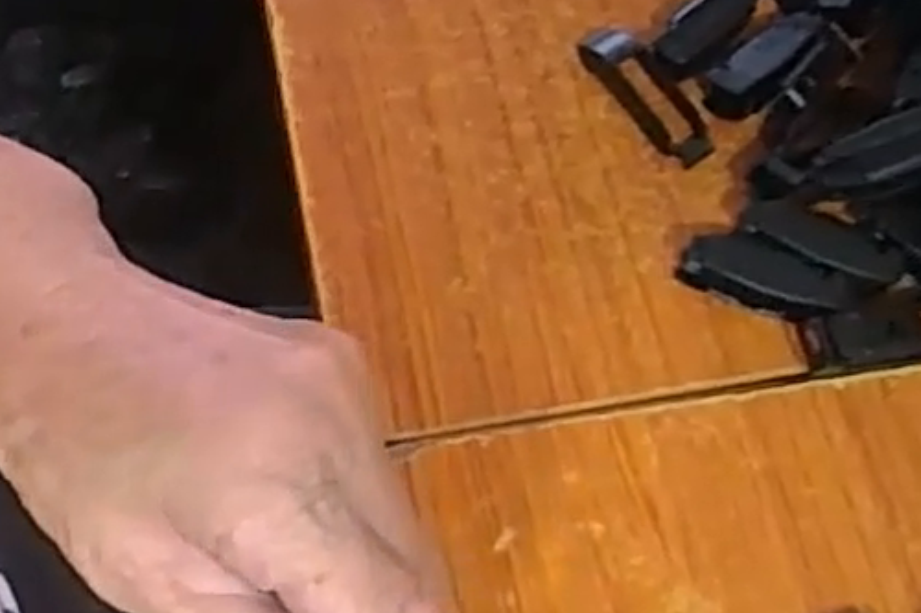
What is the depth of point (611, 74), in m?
0.399
